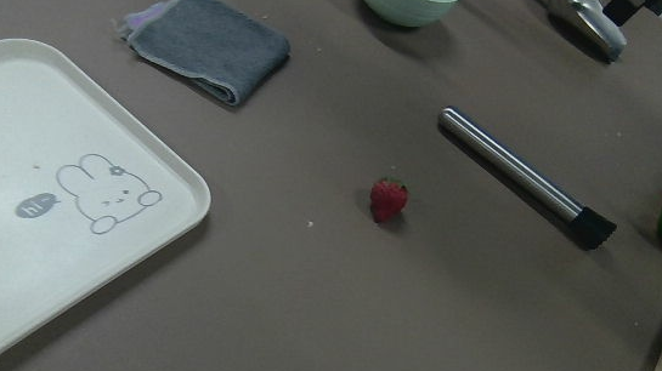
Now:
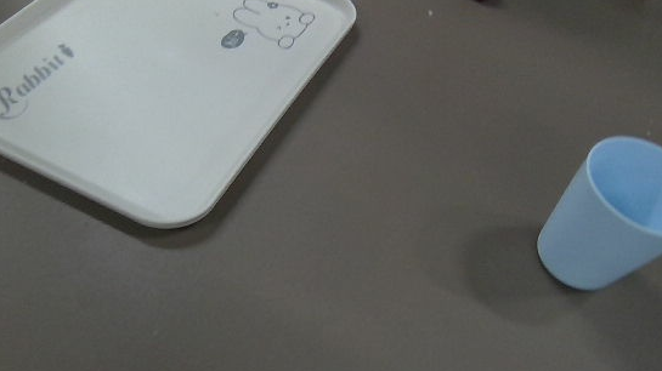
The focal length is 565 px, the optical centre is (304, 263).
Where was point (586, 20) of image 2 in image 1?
[495, 274]
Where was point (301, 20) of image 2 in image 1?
[142, 198]
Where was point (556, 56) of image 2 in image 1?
[440, 317]
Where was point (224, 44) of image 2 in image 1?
[19, 210]
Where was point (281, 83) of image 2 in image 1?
[64, 281]
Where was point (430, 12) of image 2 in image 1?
[310, 223]
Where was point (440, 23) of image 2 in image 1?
[315, 241]
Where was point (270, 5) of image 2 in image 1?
[113, 170]
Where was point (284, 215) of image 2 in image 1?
out of view
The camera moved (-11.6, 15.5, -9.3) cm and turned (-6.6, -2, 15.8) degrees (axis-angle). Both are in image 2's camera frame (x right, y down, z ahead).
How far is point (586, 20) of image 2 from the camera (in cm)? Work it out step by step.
Match in image 1: (495, 274)
Lens distortion: small
With the camera's turn undone = (495, 274) rotated by (6.6, 2, -15.8) degrees = (506, 153)
Disparity in y = 153 - 20 = 133 px
Pixels from centre = 153 - 263 = -110 px
Depth = (focal length * move down - pixels from centre * move ahead) / disparity = (565 * 15.5 - (-110) * (-9.3)) / 133 = (8757.5 - 1023) / 133 = 7734.5 / 133 = 58.2 cm
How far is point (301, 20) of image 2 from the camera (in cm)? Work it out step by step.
Match in image 1: (142, 198)
Lens distortion: small
With the camera's turn undone = (142, 198) rotated by (6.6, 2, -15.8) degrees = (140, 177)
Disparity in x = 140 - 301 = -161 px
Pixels from centre = 140 - 304 = -164 px
Depth = (focal length * move right - pixels from centre * move ahead) / disparity = (565 * (-11.6) - (-164) * (-9.3)) / (-161) = (-6554 - 1525.2) / (-161) = -8079.2 / (-161) = 50.2 cm
